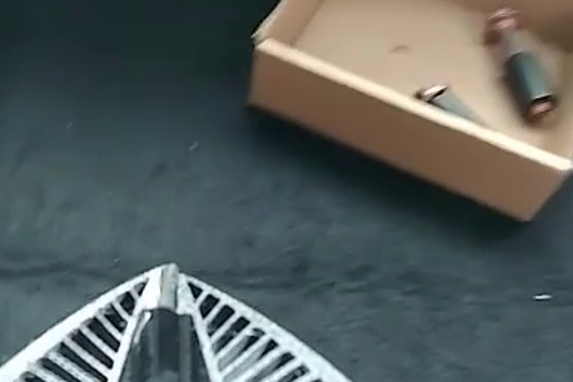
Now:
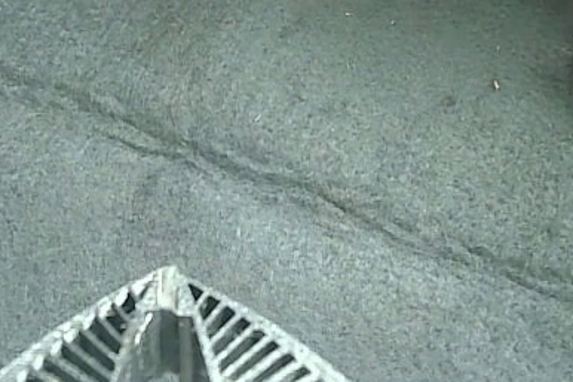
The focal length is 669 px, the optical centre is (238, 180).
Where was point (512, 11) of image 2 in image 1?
[198, 87]
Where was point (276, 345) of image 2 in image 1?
on the gripper
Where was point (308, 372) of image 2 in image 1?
on the gripper
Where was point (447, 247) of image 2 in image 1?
hidden
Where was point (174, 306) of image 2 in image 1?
on the gripper
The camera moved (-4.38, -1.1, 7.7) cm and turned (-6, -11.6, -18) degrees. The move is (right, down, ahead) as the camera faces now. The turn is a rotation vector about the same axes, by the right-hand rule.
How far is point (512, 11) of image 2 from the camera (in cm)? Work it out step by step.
Match in image 1: (198, 87)
Lens distortion: small
Without the rotation = (198, 87) rotated by (6, 11.6, 18) degrees = (376, 27)
Parallax in x = 376 - 512 = -136 px
Pixels from centre = 376 - 238 = 138 px
Depth = (focal length * move right - pixels from centre * move ahead) / parallax = (669 * (-4.38) - 138 * 7.7) / (-136) = (-2930.22 - 1062.6) / (-136) = -3992.82 / (-136) = 29.4 cm
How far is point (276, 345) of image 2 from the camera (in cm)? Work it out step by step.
Match in image 1: it moves with the camera, so can't triangulate
Estimated depth ~ 10.6 cm
